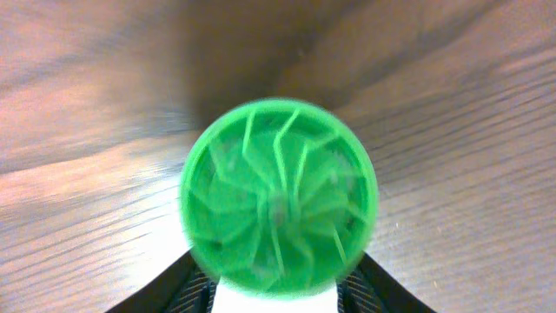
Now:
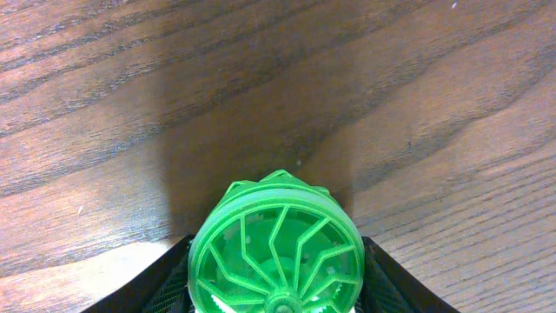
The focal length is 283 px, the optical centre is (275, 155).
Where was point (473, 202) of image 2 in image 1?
[487, 101]
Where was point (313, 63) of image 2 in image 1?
out of view
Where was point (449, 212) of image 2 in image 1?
[460, 113]
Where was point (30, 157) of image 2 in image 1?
[33, 46]
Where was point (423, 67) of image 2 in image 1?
out of view
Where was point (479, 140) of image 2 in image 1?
[499, 29]
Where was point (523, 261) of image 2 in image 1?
[535, 168]
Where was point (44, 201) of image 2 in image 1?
[52, 93]
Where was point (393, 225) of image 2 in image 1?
[399, 125]
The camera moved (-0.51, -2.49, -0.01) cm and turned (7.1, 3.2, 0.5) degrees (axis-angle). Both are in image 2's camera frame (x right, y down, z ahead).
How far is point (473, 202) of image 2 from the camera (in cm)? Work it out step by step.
Same point in image 1: (487, 101)
Lens distortion: small
Without the rotation = (487, 101) rotated by (-7.1, -3.2, -0.5) degrees = (460, 136)
Disparity in y = 136 - 202 = -66 px
Pixels from centre = 136 - 155 = -19 px
Depth = (focal length * move down - pixels from centre * move ahead) / disparity = (283 * (-2.49) - (-19) * (-0.01)) / (-66) = (-704.67 - 0.19) / (-66) = -704.86 / (-66) = 10.7 cm
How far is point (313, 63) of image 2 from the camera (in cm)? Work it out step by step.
Same point in image 1: out of view, so can't triangulate
Estimated depth ≈ 9.2 cm
